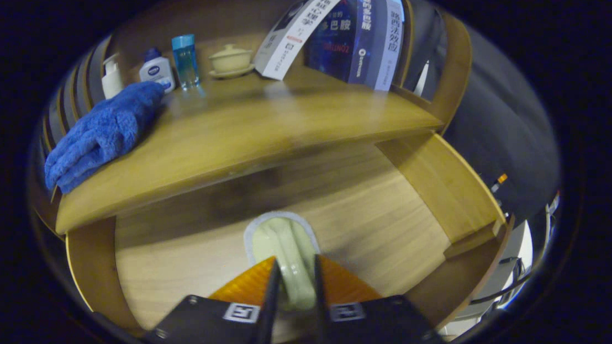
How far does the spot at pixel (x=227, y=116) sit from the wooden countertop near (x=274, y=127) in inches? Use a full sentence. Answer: The Euclidean distance from the wooden countertop near (x=274, y=127) to the spot at pixel (x=227, y=116) measures 2.2 inches.
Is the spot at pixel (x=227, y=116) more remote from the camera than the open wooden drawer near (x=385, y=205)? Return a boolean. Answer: false
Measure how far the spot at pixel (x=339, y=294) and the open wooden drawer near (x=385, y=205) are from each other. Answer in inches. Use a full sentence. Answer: A straight line from the spot at pixel (x=339, y=294) to the open wooden drawer near (x=385, y=205) would be 7.0 inches long.
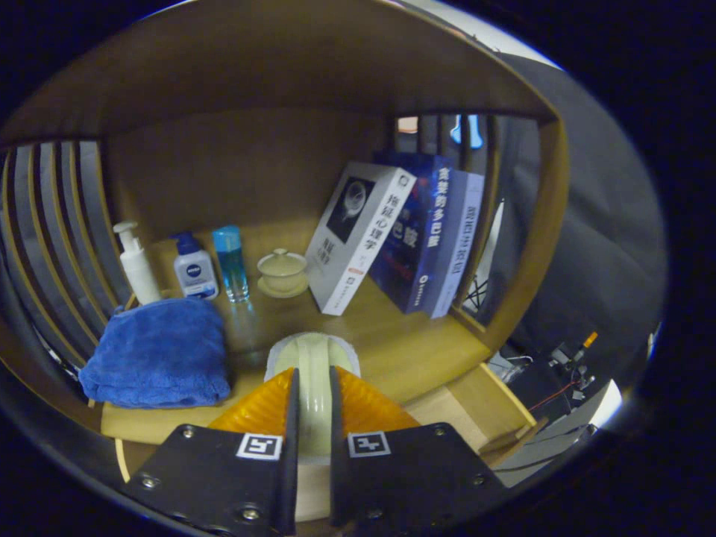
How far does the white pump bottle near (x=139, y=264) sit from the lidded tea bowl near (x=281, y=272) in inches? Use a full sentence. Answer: The Euclidean distance from the lidded tea bowl near (x=281, y=272) to the white pump bottle near (x=139, y=264) measures 9.0 inches.
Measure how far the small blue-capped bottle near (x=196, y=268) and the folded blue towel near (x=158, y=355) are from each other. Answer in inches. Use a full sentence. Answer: A straight line from the small blue-capped bottle near (x=196, y=268) to the folded blue towel near (x=158, y=355) would be 7.2 inches long.
